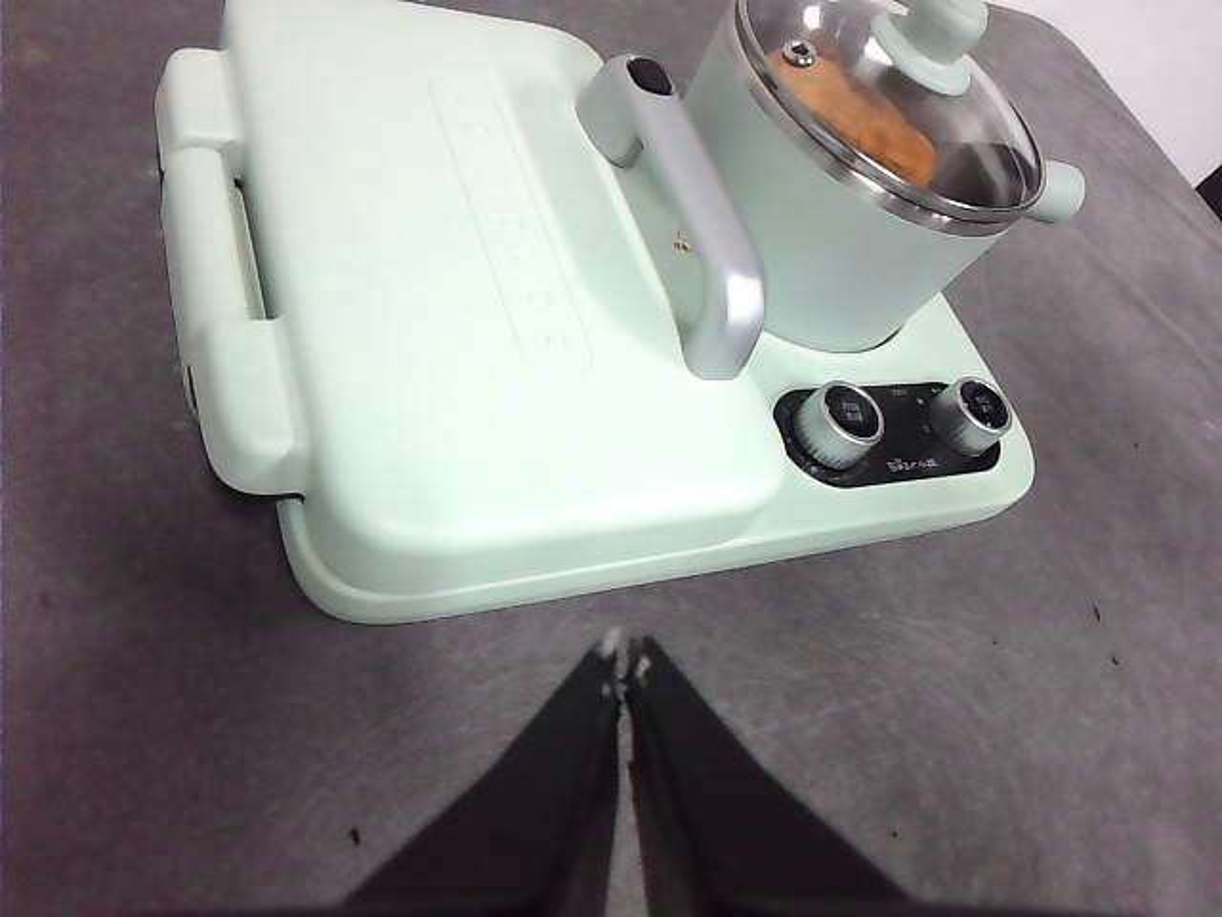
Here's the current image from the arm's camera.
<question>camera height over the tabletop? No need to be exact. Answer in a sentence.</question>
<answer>The camera is 30 cm above the tabletop.</answer>
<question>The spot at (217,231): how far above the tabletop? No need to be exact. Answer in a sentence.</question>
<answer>The spot at (217,231) is 7 cm above the tabletop.</answer>
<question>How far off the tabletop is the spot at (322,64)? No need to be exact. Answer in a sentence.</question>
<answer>The spot at (322,64) is 9 cm above the tabletop.</answer>
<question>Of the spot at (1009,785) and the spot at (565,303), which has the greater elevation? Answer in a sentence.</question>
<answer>Of the spot at (1009,785) and the spot at (565,303), the spot at (565,303) is higher.</answer>
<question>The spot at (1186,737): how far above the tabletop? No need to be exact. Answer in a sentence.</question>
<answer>Relative to the tabletop, the height of the spot at (1186,737) is 0 cm.</answer>
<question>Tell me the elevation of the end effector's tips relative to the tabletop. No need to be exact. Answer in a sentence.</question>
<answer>To bring its tips level with the tabletop, the hand must descend 19 cm.</answer>
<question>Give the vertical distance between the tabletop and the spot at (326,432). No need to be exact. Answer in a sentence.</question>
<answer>The spot at (326,432) is 8 cm above the tabletop.</answer>
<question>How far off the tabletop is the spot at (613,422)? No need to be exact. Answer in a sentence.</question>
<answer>Measured up from the tabletop, the spot at (613,422) is at 9 cm.</answer>
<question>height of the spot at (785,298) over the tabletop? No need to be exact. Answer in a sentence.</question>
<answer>The spot at (785,298) is 8 cm above the tabletop.</answer>
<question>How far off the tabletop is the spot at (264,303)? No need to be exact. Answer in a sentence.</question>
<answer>The spot at (264,303) is 7 cm above the tabletop.</answer>
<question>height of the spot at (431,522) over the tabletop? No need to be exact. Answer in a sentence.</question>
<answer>Measured up from the tabletop, the spot at (431,522) is at 9 cm.</answer>
